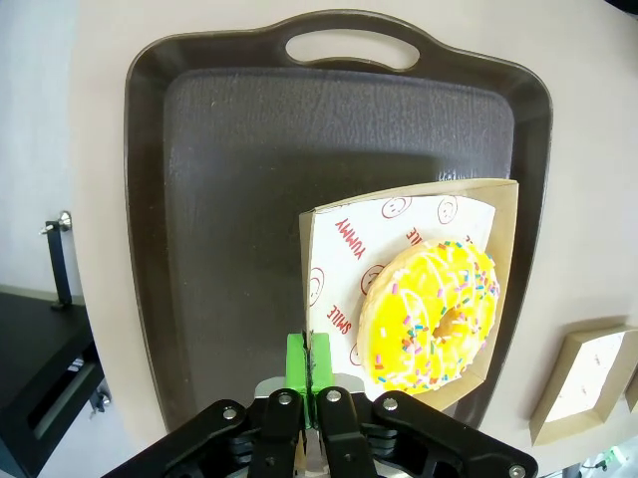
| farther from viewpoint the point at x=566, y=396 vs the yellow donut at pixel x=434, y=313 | point at x=566, y=396 |
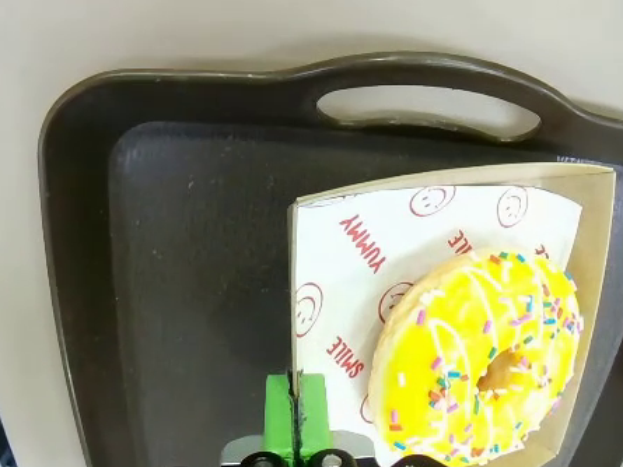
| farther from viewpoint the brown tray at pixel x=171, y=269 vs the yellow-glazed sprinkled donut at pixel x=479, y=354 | brown tray |
